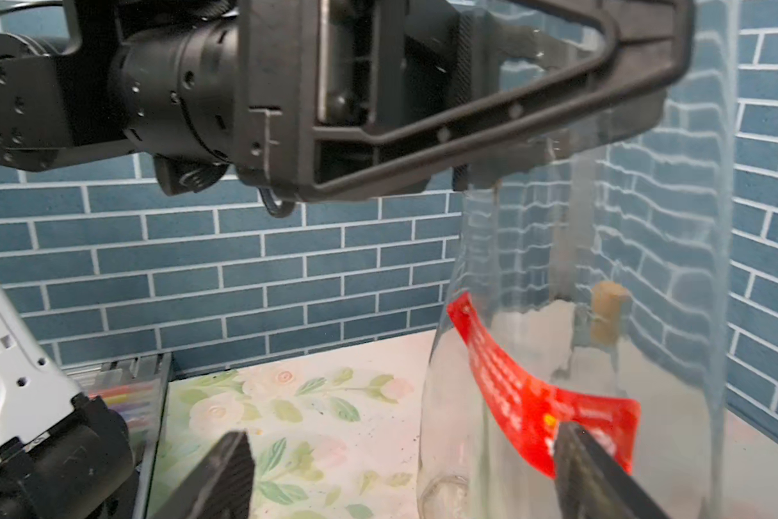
(1) If I'm the end effector, what's the offset to the bottle seen at (651, 323) from my fingertips? Reply in plain English.
Solution: 5.9 centimeters right, 1.9 centimeters up and 1.5 centimeters forward in the hand's frame.
